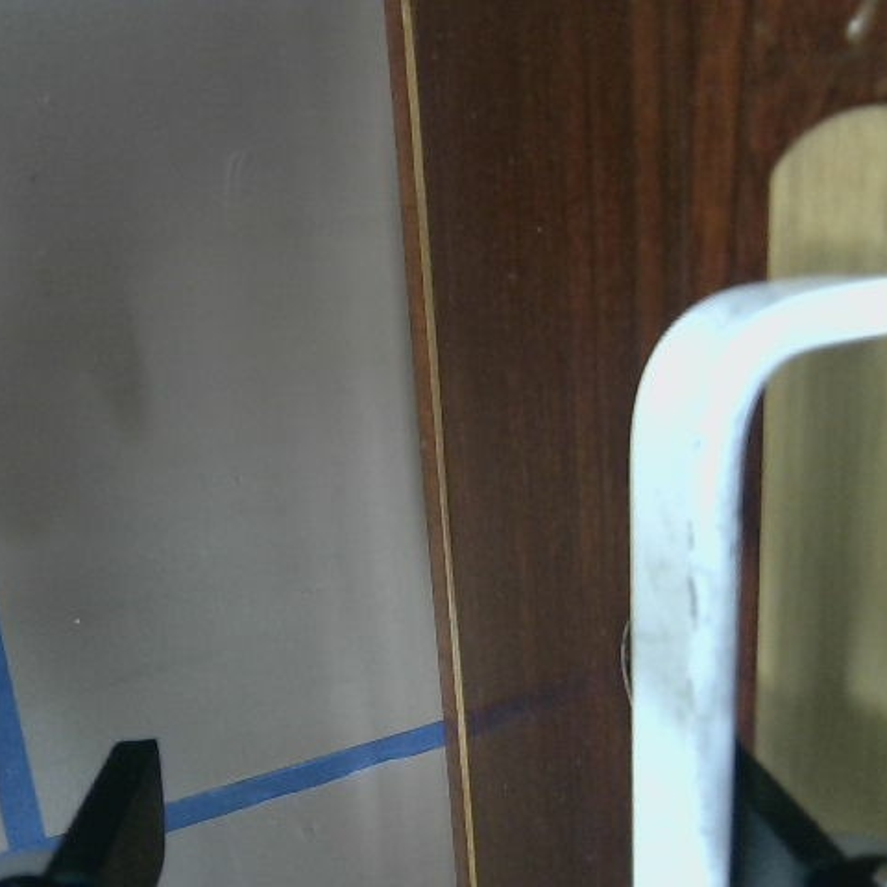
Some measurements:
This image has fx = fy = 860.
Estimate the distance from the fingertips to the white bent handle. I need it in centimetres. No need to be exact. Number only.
9
